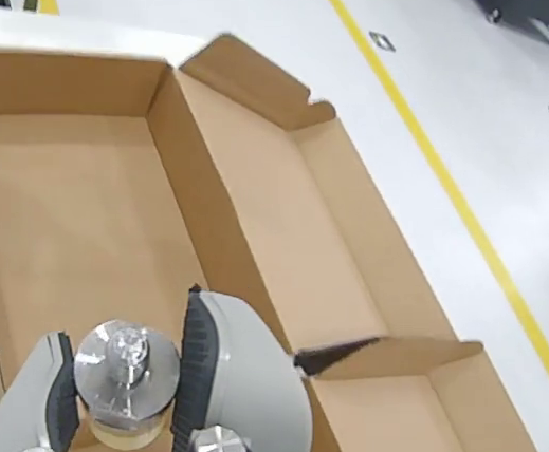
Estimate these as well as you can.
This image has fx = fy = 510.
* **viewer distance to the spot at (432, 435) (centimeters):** 45
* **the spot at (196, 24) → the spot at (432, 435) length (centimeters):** 164
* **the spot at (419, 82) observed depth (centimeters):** 231
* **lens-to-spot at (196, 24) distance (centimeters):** 180
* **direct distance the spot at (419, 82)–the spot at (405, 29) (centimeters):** 37
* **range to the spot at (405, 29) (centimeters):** 256
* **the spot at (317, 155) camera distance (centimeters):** 65
